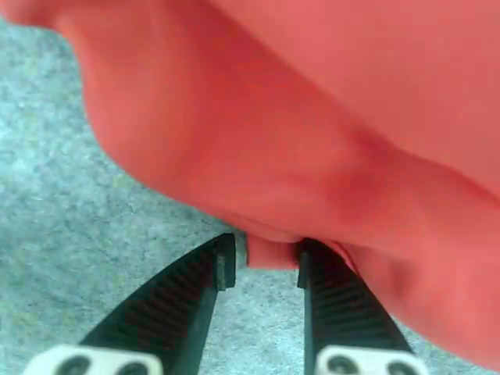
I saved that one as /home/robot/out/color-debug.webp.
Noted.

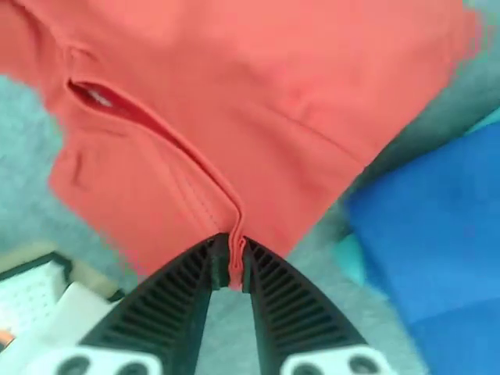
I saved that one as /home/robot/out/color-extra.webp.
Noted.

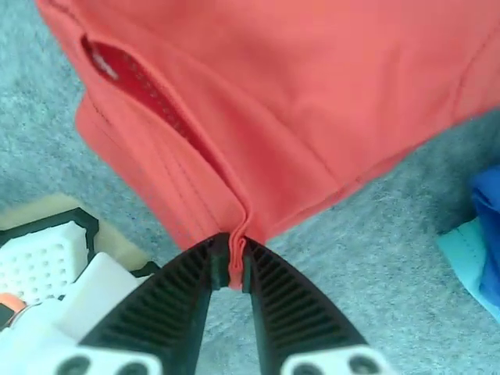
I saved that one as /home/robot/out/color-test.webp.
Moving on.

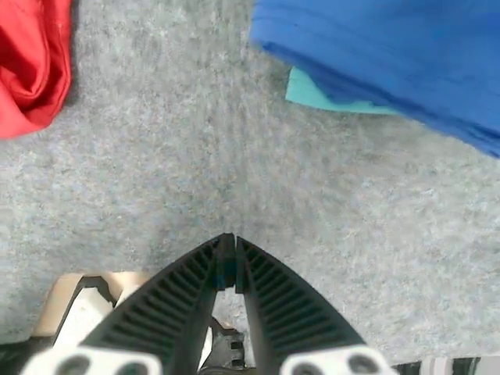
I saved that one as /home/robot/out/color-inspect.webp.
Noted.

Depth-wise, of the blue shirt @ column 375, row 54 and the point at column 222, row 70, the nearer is the blue shirt @ column 375, row 54.
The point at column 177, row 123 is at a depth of 0.213 meters.
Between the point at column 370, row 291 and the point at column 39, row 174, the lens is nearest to the point at column 39, row 174.
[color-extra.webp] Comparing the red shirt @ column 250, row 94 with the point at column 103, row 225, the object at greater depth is the point at column 103, row 225.
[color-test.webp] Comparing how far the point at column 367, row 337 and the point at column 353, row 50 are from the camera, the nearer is the point at column 353, row 50.
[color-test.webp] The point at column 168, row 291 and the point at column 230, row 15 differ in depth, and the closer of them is the point at column 168, row 291.
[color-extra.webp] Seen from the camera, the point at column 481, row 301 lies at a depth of 0.195 meters.
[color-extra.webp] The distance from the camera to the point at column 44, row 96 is 0.189 meters.
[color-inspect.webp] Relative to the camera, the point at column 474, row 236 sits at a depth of 0.247 meters.
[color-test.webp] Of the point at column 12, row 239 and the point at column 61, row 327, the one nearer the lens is the point at column 61, row 327.
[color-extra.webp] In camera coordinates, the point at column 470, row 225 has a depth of 0.181 meters.
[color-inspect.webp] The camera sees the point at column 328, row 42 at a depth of 0.150 meters.
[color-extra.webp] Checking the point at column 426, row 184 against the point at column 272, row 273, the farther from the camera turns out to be the point at column 426, row 184.
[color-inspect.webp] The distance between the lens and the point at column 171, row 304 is 0.095 meters.
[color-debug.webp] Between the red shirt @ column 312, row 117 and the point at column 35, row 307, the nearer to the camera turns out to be the red shirt @ column 312, row 117.
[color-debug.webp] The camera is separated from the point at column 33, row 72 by 0.091 meters.
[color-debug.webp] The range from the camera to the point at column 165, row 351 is 0.079 meters.
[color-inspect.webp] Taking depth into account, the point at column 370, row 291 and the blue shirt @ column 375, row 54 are 0.172 meters apart.
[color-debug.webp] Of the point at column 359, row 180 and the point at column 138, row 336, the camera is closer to the point at column 138, row 336.
